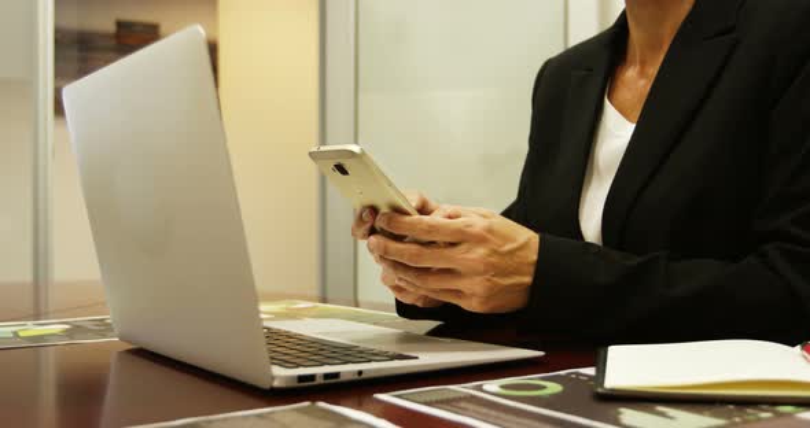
is the camera less than 70 cm away from the laptop keyboard at column 319, row 351
=> no
is the camera less than 160 cm away from the smartphone at column 360, row 179
=> yes
is the camera less than 300 cm away from the point at column 722, row 124
=> yes
is the camera less than 140 cm away from the point at column 202, row 93
=> yes
is the camera less than 72 cm away from the laptop at column 203, row 236
=> no
is the camera less than 100 cm away from the point at column 597, row 147
=> no
